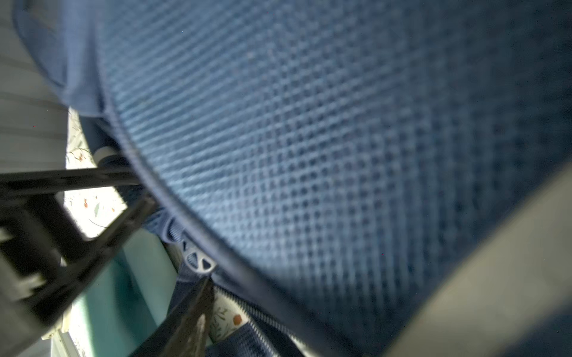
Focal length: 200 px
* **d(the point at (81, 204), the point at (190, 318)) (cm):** 40
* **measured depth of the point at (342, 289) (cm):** 7
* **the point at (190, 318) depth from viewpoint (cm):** 7
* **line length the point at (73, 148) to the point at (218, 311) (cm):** 41
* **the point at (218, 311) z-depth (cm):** 16
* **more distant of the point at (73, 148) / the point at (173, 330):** point at (73, 148)
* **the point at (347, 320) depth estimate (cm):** 7
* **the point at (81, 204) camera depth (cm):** 34
